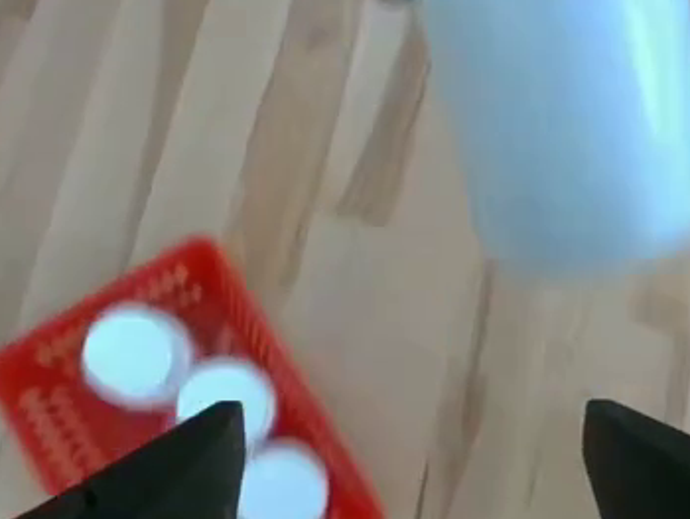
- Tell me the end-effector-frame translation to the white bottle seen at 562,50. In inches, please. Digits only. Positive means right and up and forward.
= +0.7, +2.4, +0.0
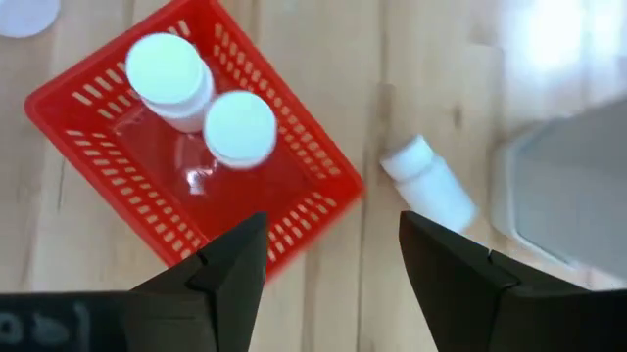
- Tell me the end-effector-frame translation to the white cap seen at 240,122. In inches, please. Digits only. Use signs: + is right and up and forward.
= -1.8, +0.9, +2.6
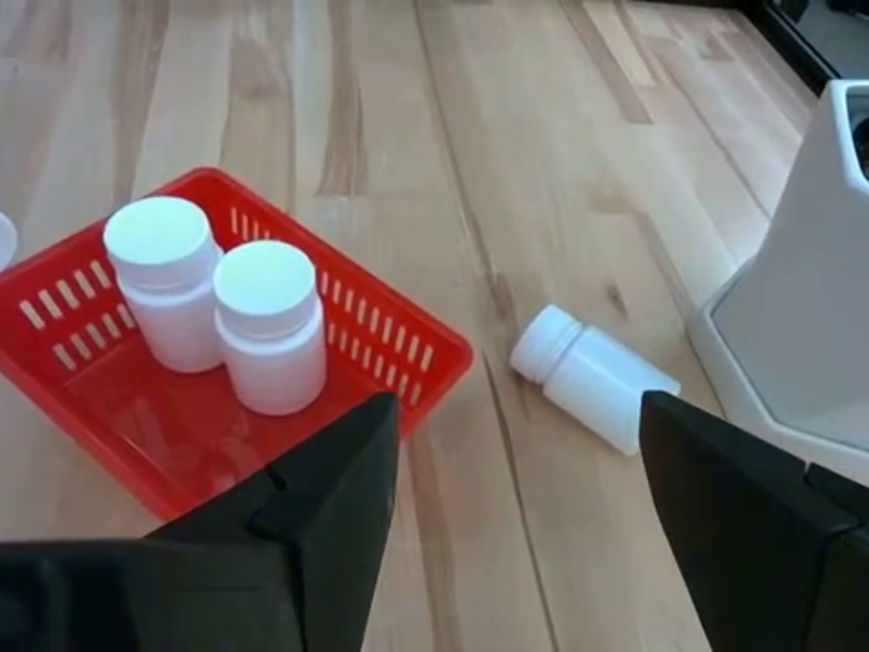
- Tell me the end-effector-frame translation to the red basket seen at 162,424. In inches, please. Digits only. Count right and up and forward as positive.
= -5.6, -2.8, +4.6
